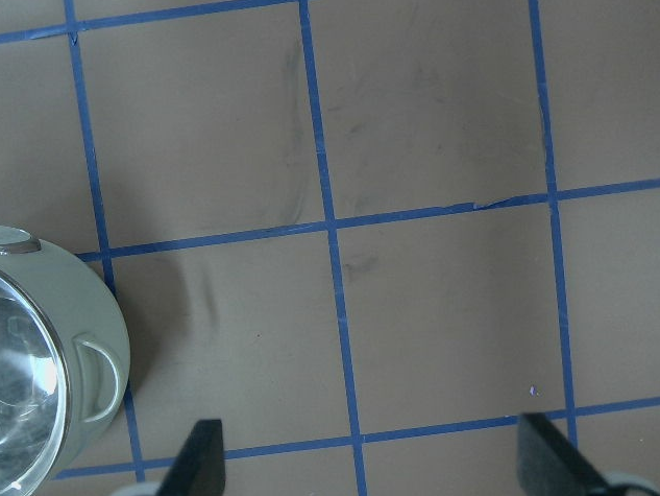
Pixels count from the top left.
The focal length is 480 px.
* **depth reading for the point at (438, 279):** 20.3 in.
* **the point at (555, 250) depth estimate:** 20.1 in.
* **point-to-point distance the point at (438, 279)–the point at (302, 473):** 10.3 in.
* **distance from camera to the point at (397, 193):** 20.0 in.
* **camera depth of the point at (248, 426):** 20.9 in.
* **measured distance the point at (397, 193) to the point at (337, 275):** 4.2 in.
* **the point at (302, 473) depth (from camera):** 21.1 in.
* **the point at (337, 275) distance to camera:** 20.3 in.
